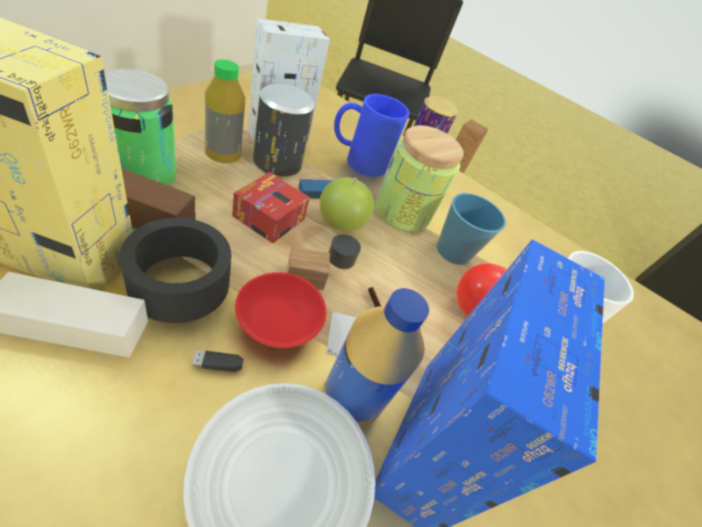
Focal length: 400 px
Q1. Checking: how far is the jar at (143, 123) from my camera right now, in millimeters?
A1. 435mm.

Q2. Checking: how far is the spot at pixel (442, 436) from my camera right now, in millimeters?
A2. 239mm.

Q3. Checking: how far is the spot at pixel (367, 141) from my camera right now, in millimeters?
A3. 619mm.

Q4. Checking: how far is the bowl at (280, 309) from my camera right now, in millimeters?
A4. 437mm.

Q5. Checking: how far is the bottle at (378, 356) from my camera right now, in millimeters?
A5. 296mm.

